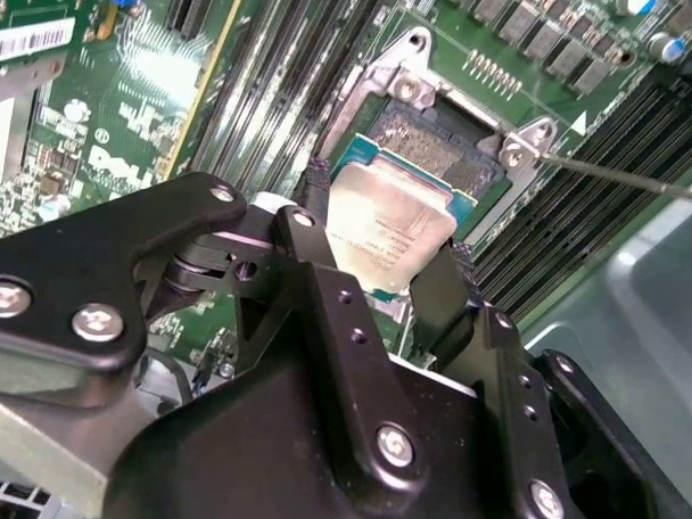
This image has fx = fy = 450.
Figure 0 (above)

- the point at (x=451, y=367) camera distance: 11.5 centimeters
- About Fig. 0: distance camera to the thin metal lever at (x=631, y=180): 12.5 centimeters
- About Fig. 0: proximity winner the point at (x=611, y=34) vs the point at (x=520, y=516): the point at (x=520, y=516)
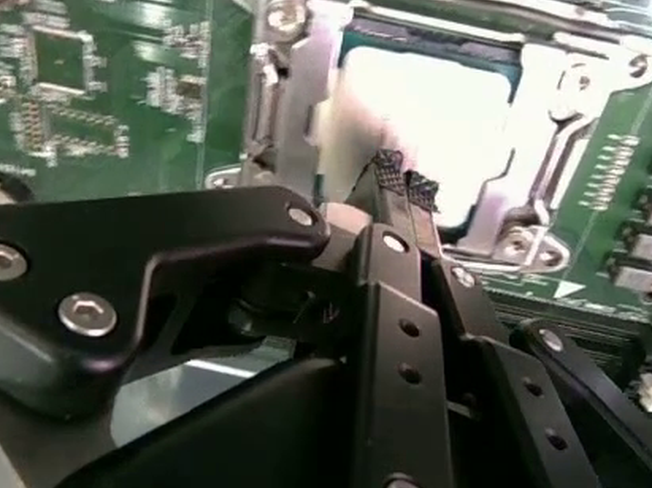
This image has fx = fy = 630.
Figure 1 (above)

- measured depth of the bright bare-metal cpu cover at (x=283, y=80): 15.2 centimeters
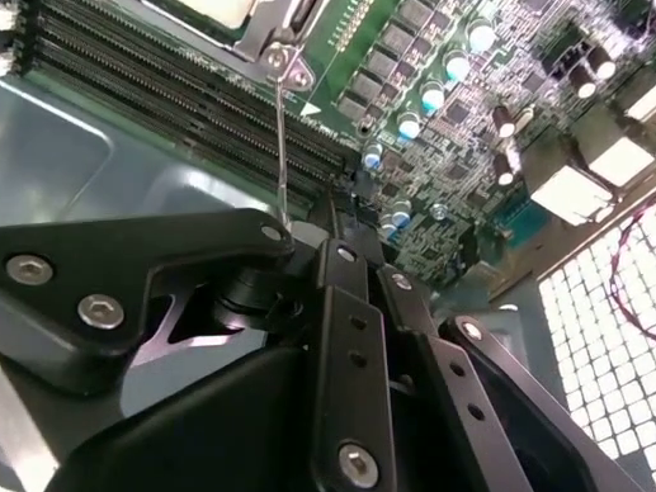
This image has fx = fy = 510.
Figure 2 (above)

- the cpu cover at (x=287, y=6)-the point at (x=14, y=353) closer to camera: the point at (x=14, y=353)
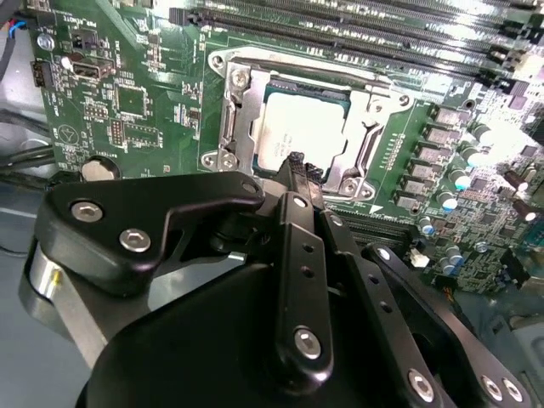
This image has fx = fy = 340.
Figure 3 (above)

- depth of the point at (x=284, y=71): 16.2 centimeters
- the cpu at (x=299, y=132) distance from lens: 17.4 centimeters
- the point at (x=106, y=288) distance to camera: 6.9 centimeters
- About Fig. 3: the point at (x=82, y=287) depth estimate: 6.8 centimeters
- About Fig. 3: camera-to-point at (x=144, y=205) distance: 8.2 centimeters
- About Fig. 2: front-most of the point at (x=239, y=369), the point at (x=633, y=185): the point at (x=239, y=369)
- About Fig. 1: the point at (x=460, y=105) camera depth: 14.7 centimeters
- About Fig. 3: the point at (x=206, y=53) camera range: 16.4 centimeters
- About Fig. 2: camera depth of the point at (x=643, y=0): 16.0 centimeters
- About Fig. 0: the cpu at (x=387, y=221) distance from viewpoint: 14.5 centimeters
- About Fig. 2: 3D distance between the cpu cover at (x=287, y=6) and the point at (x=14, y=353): 14.7 centimeters
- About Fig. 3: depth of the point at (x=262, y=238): 11.2 centimeters
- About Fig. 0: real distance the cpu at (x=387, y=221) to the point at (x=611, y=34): 9.4 centimeters
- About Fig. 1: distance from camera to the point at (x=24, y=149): 18.0 centimeters
